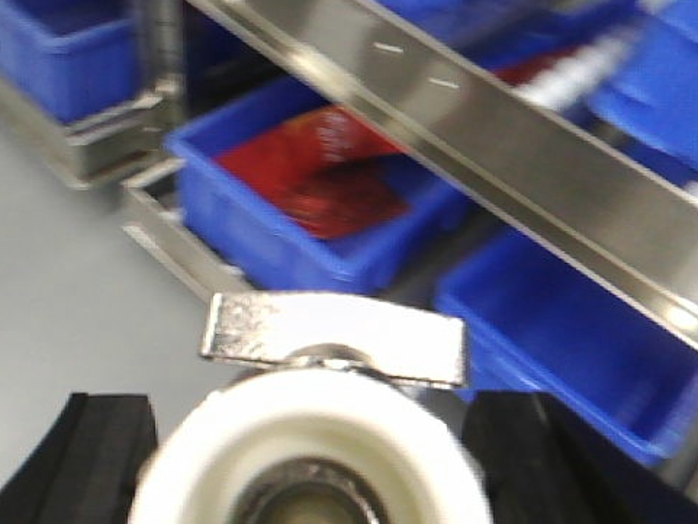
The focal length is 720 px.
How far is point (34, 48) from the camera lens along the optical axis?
3.860 feet

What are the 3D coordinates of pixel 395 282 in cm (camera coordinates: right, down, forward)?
(7.1, 3.1, 111.6)

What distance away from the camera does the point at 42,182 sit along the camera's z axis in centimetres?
139.6

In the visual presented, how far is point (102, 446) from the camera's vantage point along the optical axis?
10.1 cm

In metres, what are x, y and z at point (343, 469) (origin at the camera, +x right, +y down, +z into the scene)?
(-0.001, 0.030, 0.105)

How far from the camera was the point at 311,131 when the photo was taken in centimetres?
116.5

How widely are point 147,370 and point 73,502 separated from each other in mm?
1204

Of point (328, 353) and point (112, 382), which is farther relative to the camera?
point (112, 382)

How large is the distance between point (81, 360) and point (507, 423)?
3.937 ft

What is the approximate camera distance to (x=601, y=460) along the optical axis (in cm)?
9.6

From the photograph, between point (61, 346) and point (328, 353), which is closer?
point (328, 353)

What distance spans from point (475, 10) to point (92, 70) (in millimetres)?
784

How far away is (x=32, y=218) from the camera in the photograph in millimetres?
1337

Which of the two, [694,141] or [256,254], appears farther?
[256,254]

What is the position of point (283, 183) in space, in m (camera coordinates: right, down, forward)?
(-0.105, -0.126, 1.148)

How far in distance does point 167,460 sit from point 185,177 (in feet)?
3.477

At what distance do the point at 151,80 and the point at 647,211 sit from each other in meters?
1.003

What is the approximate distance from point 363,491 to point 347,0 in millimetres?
581

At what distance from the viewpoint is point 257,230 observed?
102.6 centimetres

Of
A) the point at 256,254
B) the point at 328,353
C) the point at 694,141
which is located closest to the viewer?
the point at 328,353

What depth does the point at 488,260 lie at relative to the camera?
3.463 feet

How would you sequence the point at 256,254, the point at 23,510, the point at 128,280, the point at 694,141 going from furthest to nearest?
the point at 128,280
the point at 256,254
the point at 694,141
the point at 23,510

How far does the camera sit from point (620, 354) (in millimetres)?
1105
